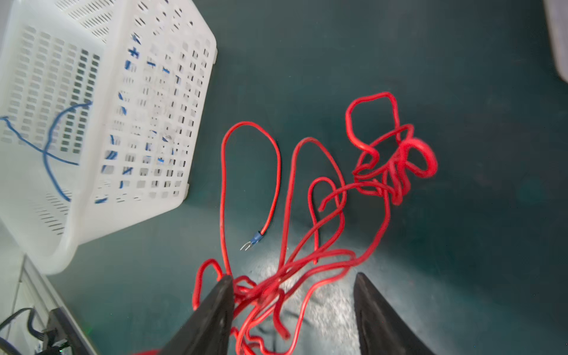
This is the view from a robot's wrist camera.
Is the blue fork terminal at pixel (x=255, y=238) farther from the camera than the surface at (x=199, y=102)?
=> No
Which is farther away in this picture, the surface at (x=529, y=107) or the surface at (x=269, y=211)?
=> The surface at (x=269, y=211)
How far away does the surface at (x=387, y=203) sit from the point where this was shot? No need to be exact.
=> 6 in
